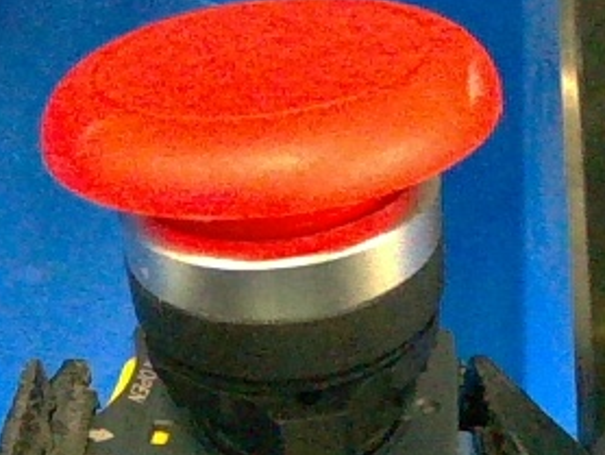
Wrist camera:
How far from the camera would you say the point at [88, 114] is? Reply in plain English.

The distance from the camera to the point at [88, 114] is 6.8 cm.

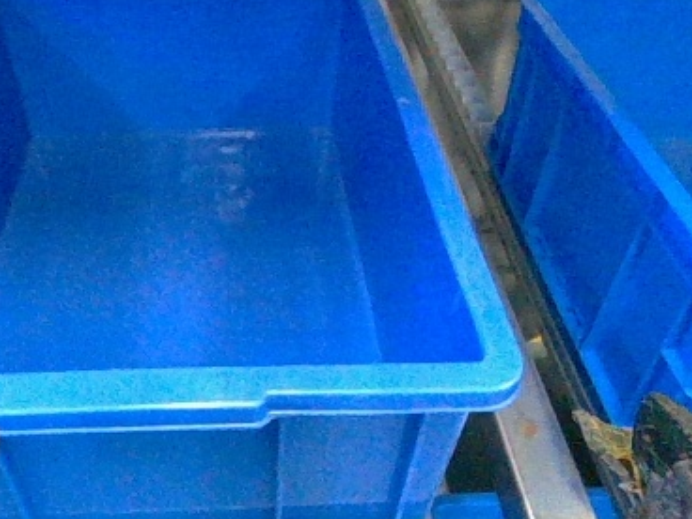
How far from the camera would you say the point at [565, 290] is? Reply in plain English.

The distance from the camera to the point at [565, 290] is 57.3 cm.

